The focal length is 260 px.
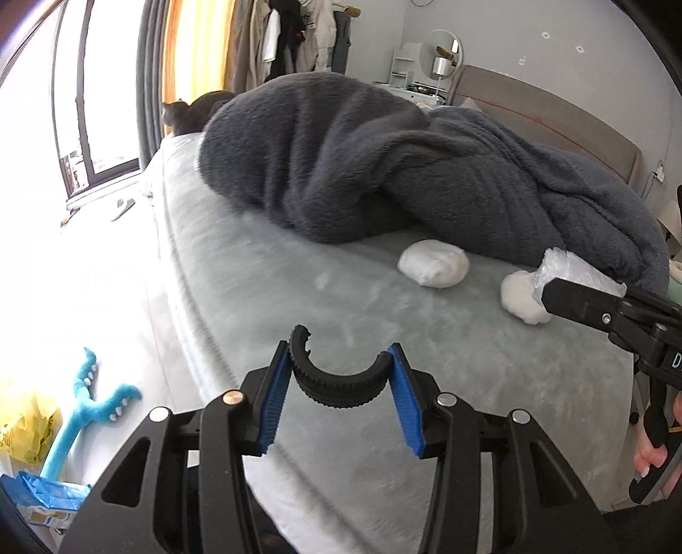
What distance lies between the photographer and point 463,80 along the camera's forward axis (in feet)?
4.602

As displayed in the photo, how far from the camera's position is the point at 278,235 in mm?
293

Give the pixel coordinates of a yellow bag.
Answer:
[26, 426]

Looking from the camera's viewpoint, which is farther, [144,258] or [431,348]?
[144,258]

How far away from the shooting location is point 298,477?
0.124 meters

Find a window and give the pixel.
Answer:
(94, 107)

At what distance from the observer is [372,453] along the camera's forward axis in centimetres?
13.2

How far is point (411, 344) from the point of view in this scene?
19.4 cm

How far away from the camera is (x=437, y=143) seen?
0.250 m

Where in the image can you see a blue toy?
(85, 405)

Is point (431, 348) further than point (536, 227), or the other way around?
point (536, 227)

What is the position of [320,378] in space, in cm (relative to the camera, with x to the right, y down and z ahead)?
(-0.7, 3.8, 9.8)

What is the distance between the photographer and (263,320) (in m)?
0.201

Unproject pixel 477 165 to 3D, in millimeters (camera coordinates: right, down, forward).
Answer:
(182, -155, 286)

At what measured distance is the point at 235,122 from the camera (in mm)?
234

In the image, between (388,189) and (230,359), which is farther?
(388,189)

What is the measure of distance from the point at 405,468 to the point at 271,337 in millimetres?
131

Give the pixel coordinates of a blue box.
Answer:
[43, 499]

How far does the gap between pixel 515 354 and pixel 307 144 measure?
0.290m

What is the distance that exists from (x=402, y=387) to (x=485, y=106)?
208.7 cm

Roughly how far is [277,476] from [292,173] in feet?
0.863

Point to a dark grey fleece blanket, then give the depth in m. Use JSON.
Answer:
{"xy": [384, 162], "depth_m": 0.225}
